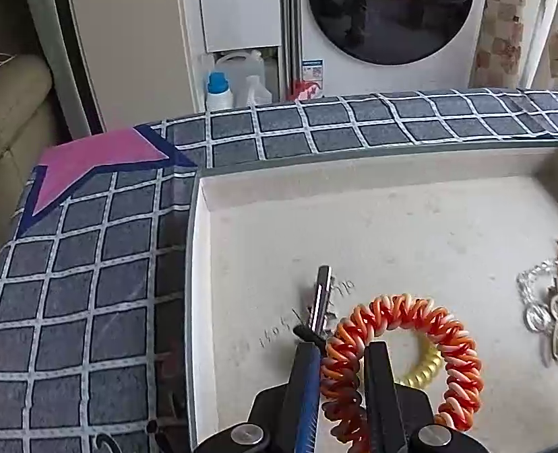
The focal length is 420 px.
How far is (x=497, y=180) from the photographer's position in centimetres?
29.2

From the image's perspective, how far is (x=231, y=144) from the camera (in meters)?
0.349

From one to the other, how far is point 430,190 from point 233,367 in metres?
0.186

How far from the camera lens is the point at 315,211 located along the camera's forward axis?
27.9cm

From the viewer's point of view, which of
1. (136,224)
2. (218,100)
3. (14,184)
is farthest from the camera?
(218,100)

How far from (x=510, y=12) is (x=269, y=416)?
1472mm

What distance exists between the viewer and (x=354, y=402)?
0.113m

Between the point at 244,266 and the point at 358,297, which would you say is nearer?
the point at 358,297

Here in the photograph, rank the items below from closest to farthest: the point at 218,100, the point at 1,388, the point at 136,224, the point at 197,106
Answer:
1. the point at 1,388
2. the point at 136,224
3. the point at 197,106
4. the point at 218,100

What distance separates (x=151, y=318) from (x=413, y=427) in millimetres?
188

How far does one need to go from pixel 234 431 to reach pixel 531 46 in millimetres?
1604

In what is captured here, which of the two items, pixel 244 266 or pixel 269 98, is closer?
pixel 244 266

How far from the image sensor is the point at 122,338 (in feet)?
0.740

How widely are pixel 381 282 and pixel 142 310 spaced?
0.471ft

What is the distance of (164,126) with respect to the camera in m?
0.375

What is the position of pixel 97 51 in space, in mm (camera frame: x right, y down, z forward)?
(-438, -408, 852)

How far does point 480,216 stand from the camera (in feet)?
0.871

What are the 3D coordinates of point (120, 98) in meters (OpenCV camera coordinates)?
(-0.400, -0.316, 0.949)

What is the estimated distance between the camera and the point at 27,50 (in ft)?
2.871

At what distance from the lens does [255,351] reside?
0.211 meters

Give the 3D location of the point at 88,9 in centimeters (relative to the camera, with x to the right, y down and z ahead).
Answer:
(-44.3, -48.4, 77.3)

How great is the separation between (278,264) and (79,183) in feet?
0.679

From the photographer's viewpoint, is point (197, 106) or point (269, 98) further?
point (269, 98)
